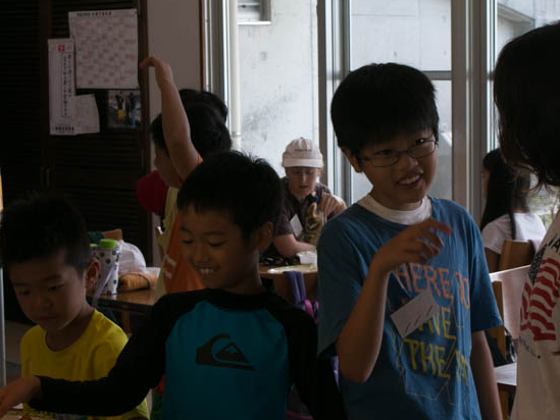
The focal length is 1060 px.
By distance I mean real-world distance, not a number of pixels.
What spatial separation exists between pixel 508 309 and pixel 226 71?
11.7 ft

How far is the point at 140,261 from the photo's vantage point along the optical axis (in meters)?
4.53

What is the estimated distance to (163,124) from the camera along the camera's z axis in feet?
8.99

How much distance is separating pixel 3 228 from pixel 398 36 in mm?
4188

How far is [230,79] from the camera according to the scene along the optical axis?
658cm

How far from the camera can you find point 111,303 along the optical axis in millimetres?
4088

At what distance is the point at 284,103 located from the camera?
6387 millimetres

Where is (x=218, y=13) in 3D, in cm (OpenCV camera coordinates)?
(-37, -120, 655)

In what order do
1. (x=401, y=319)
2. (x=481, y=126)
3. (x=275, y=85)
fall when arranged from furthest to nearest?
(x=275, y=85), (x=481, y=126), (x=401, y=319)

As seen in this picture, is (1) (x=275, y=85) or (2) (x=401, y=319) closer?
(2) (x=401, y=319)

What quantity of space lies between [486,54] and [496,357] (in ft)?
7.80

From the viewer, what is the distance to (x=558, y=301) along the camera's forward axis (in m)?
1.29

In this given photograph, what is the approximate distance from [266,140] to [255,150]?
96 mm

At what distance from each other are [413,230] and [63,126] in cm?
605

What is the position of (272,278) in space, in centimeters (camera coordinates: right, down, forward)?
(-3, 25, 389)

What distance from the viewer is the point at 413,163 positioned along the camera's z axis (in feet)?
5.10

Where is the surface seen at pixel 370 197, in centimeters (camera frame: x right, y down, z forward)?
(14, -2, 164)

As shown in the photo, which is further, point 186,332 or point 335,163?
point 335,163

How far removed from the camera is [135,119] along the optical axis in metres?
6.72

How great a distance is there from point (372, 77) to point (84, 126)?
5.55m

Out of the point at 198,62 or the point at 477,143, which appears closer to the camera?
the point at 477,143

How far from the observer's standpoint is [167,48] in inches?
262

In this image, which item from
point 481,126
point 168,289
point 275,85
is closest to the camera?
point 168,289
